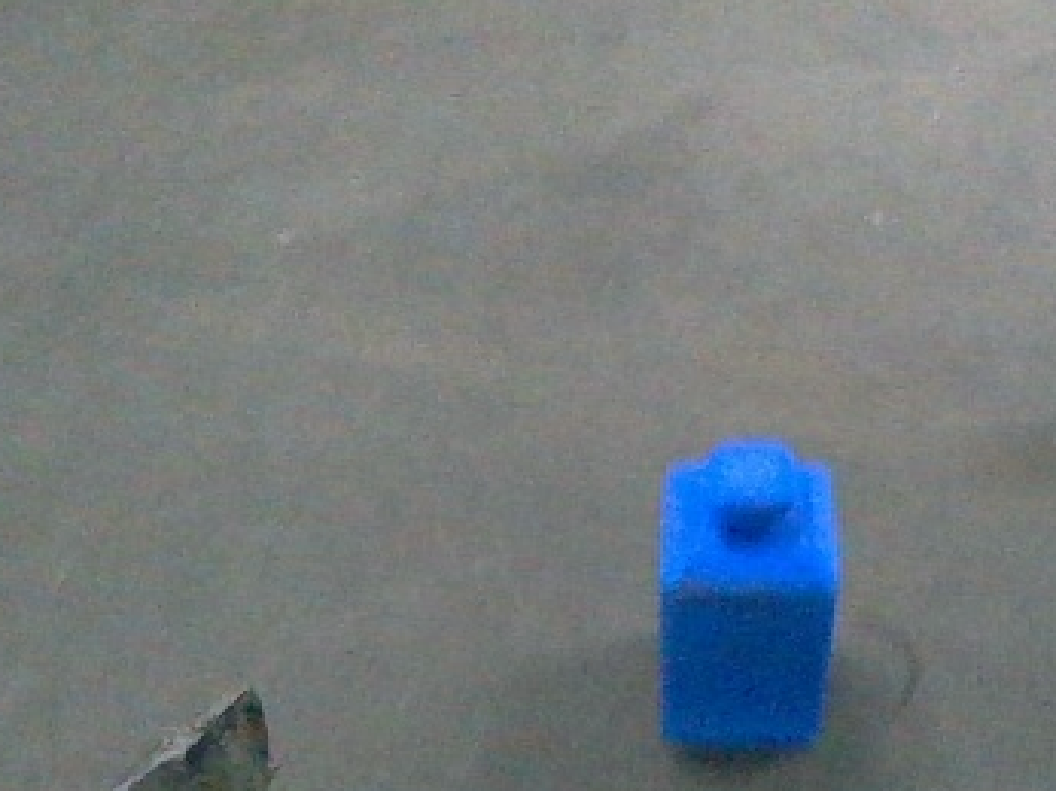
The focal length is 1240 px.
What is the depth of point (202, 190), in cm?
63.2
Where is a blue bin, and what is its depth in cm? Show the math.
Pixel: (747, 512)
Edge pixels: (661, 596), (835, 596)
Apparent span = 835 − 661 = 174 px
Physical span ≈ 4.5 cm
Depth = focal length × physical span ÷ apparent span = 1240 × 4.5 ÷ 174 = 32.1 cm
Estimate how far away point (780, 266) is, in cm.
56.6
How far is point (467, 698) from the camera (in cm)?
38.0
